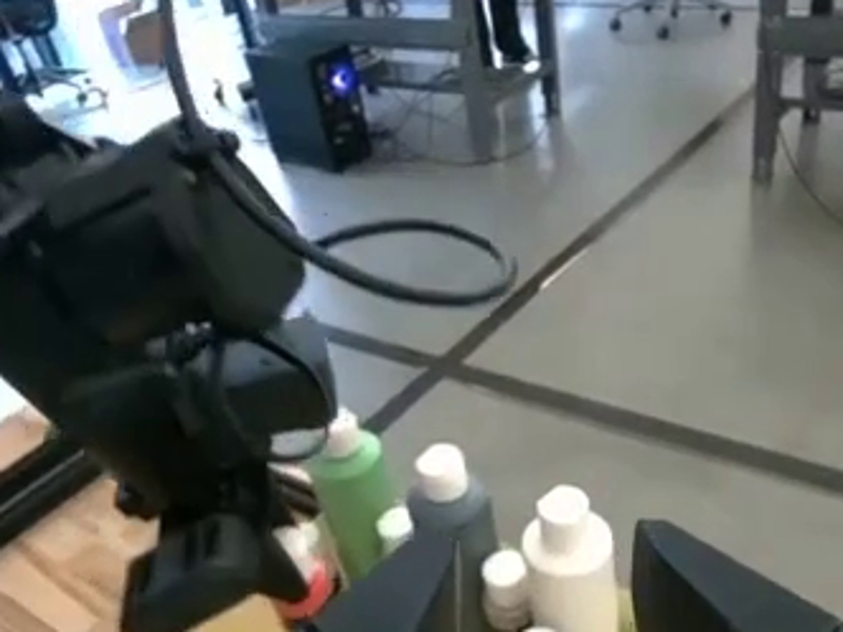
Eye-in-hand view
Should the gripper move to the right or to the left in order to line up with the bottle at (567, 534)?
[A] right
[B] left
Answer: A
Moving the gripper 10 cm ahead, are its fingertips carried past the bottle?
[A] No
[B] Yes
Answer: A
